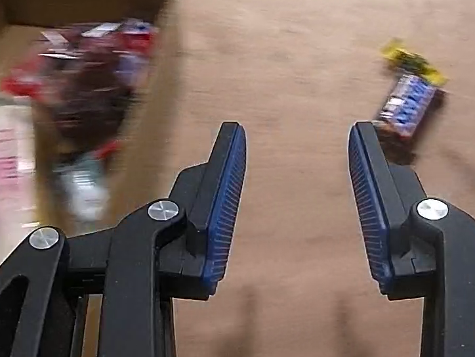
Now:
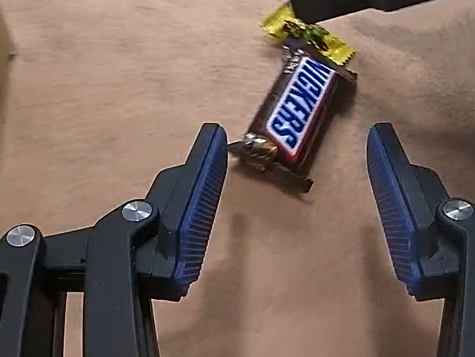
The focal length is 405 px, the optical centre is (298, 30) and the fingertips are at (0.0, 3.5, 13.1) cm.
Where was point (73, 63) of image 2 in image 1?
[236, 64]
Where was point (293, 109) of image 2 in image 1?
[405, 109]
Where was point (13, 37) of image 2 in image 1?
[182, 40]
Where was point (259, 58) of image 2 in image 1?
[377, 76]
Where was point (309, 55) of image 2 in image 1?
[413, 76]
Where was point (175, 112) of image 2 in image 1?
[318, 106]
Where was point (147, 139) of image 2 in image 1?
[299, 122]
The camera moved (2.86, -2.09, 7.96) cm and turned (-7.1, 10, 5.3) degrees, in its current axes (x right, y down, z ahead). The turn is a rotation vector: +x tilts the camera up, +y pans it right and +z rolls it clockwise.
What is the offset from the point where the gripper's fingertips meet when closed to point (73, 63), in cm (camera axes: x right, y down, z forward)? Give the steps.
Match in image 1: (236, 64)
Lens distortion: too large to triangulate
Estimated depth: about 18.7 cm
Right of the camera: about -11.7 cm
Down from the camera: about 1.7 cm
From the fingertips = (right, down, depth) - fingertips = (-11.7, 1.7, 18.7) - (0.0, 3.5, 13.1) = (-11.7, -1.8, 5.6) cm
Between the fingers? no
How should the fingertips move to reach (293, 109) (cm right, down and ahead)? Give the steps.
Match in image 1: (405, 109)
Lens distortion: small
Corrected for the turn = (405, 109) rotated by (7.1, -10, -5.3) degrees = (335, 50)
Disparity in y = 50 - 109 = -59 px
Pixels from centre = 50 - 30 = 20 px
Depth = (focal length * move down - pixels from centre * move ahead) / disparity = (405 * (-2.09) - 20 * 7.96) / (-59) = (-846.45 - 159.2) / (-59) = -1005.65 / (-59) = 17.0 cm
Right of the camera = (x - centre x) * depth / focal length = (293 - 298) * 17.0 / 405 = -0.2 cm
Down from the camera = (y - centre y) * depth / focal length = (109 - 30) * 17.0 / 405 = 3.3 cm
From the fingertips = (right, down, depth) - fingertips = (-0.2, 3.3, 17.0) - (0.0, 3.5, 13.1) = (-0.2, -0.2, 3.9) cm
Between the fingers? no
